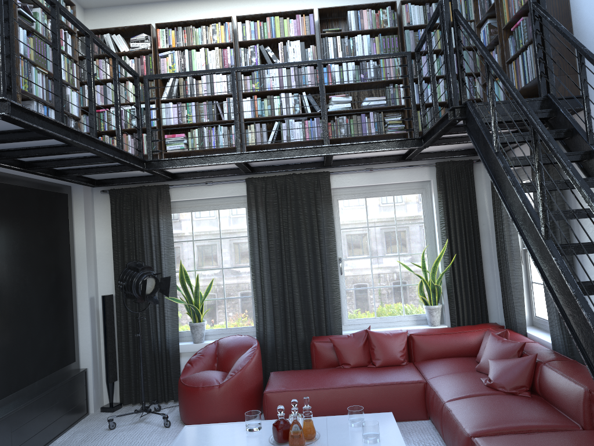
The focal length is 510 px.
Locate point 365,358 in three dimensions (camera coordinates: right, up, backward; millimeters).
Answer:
(673, -1521, -5029)

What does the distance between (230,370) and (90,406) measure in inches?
64.6

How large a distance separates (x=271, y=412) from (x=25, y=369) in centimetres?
217

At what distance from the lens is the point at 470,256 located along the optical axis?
5.56 m

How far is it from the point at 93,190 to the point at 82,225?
47cm

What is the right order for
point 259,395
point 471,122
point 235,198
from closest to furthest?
point 471,122, point 259,395, point 235,198

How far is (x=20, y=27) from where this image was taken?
162 inches

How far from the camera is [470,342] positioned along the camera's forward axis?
16.9 feet

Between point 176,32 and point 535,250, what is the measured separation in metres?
4.48

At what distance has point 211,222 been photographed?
5930 mm

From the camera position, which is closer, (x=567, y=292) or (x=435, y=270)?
(x=567, y=292)

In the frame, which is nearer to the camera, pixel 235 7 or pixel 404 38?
pixel 404 38

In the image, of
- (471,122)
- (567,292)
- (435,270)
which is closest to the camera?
(567,292)

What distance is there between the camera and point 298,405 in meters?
4.53

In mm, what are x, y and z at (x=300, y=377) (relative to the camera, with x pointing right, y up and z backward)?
(30, -1645, -4825)

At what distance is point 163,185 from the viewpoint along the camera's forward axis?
18.8ft

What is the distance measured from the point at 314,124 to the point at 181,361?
118 inches

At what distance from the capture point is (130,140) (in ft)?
18.4

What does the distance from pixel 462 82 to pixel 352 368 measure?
2.85m

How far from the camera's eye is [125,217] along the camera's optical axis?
18.8ft

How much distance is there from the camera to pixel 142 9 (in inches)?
236

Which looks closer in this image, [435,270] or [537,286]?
[537,286]

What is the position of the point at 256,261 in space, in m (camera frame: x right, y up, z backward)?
(-0.45, -0.65, -5.64)
